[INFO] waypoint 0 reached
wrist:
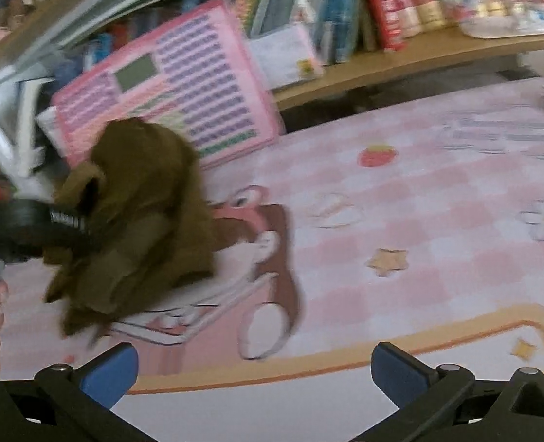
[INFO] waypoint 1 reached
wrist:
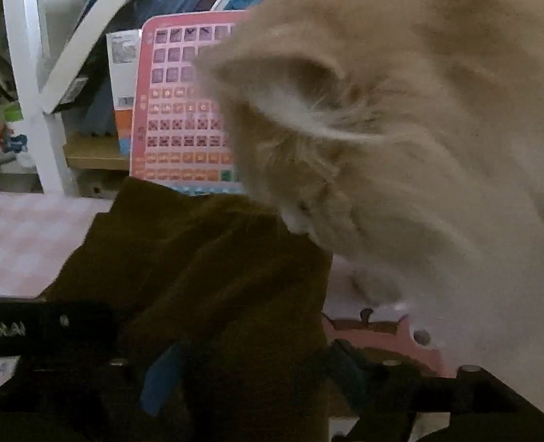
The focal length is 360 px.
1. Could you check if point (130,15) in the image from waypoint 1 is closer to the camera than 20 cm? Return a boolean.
false
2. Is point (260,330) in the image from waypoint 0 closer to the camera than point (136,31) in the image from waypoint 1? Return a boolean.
true
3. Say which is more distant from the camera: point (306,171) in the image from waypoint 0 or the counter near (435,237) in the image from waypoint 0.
point (306,171) in the image from waypoint 0
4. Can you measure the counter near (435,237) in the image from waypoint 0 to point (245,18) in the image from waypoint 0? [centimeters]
approximately 39.1 cm
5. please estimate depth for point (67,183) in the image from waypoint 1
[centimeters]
approximately 41.2 cm
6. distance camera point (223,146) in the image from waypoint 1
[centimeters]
approximately 33.1 cm
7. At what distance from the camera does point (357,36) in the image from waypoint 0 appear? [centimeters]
approximately 47.6 cm
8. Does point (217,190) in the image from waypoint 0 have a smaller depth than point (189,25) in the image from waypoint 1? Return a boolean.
false
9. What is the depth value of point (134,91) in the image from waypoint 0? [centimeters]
approximately 46.6 cm
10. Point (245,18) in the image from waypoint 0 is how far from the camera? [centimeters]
approximately 45.2 cm
